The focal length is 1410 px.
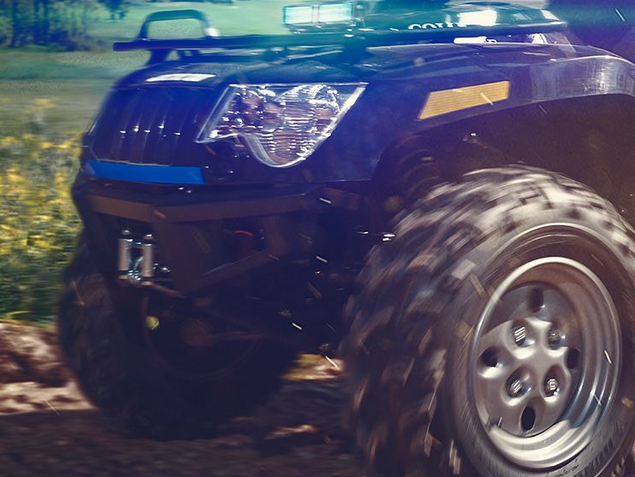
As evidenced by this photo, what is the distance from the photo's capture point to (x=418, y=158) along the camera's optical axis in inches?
162

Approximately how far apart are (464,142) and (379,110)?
51 centimetres

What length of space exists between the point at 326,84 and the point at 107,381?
5.30 feet

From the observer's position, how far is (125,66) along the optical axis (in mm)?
4583

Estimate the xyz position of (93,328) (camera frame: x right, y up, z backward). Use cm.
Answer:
(-76, -31, -490)

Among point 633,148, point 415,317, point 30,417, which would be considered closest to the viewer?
point 415,317

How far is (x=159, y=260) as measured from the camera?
4.18 meters

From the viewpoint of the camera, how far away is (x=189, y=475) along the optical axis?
4.75 m

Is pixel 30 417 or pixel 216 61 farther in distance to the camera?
pixel 30 417

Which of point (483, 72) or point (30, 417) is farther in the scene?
point (30, 417)

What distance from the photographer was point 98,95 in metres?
4.54

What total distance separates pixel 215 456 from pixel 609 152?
5.66 feet

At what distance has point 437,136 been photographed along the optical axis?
4.06m

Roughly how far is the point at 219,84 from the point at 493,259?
927 mm

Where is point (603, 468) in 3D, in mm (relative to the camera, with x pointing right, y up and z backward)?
(836, -673, -4132)

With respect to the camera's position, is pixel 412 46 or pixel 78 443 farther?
pixel 78 443

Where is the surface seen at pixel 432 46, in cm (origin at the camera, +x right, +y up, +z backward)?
(33, 55, -404)

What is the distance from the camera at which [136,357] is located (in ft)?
16.2

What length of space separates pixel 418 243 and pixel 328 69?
0.55m

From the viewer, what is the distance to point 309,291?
13.6 ft

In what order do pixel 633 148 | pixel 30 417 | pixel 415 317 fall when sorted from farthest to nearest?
pixel 30 417 → pixel 633 148 → pixel 415 317

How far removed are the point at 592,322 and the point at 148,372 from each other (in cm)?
165

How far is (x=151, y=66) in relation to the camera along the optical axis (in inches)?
176
